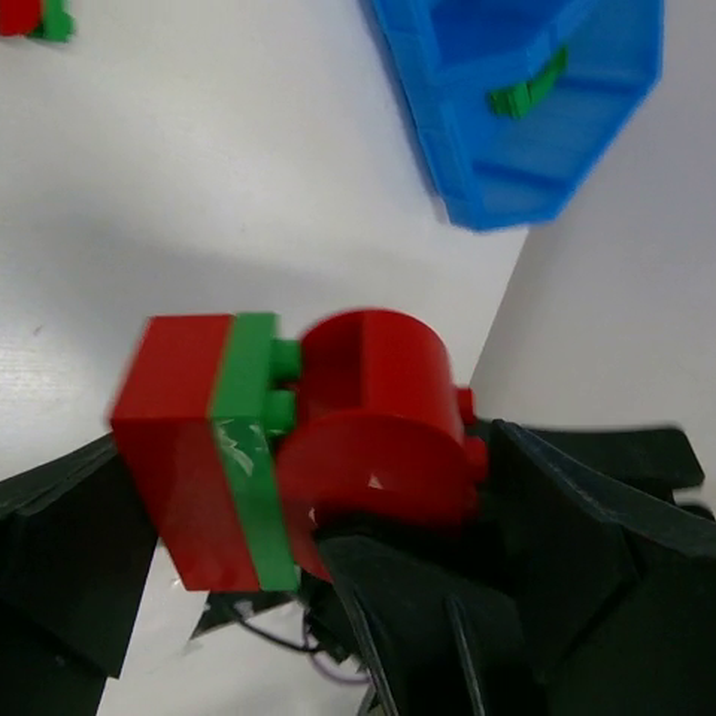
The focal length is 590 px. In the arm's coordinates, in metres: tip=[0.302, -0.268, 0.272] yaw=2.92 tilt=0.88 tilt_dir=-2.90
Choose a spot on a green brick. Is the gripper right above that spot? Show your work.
Green brick: at (252, 413)
Where the gripper would land: (329, 428)
Offset right in the image ≈ -0.033 m
Offset up in the image ≈ 0.030 m
Image right, in the arm's axes = (cos(yaw), sin(yaw)) = (cos(2.92), sin(2.92)) = (-0.976, 0.220)
Image up, in the arm's axes = (-sin(yaw), cos(yaw)) = (-0.220, -0.976)
Move = offset right · image right + offset up · image up = -0.033 · (-0.976, 0.220) + 0.030 · (-0.220, -0.976) = (0.026, -0.037) m
New position = tip + move = (0.302, -0.268) + (0.026, -0.037) = (0.328, -0.305) m
Length of the move = √(0.026² + (-0.037)²) = 0.045 m
Lined up (within 0.02 m)? 0.045 ≥ 0.02, so no
